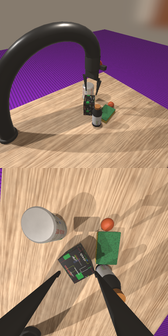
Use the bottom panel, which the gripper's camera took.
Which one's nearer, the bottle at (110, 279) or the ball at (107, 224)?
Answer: the bottle
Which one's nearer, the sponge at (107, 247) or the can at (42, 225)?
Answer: the can
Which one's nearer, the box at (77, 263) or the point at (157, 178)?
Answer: the box at (77, 263)
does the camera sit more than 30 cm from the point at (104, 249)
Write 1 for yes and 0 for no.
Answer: 0
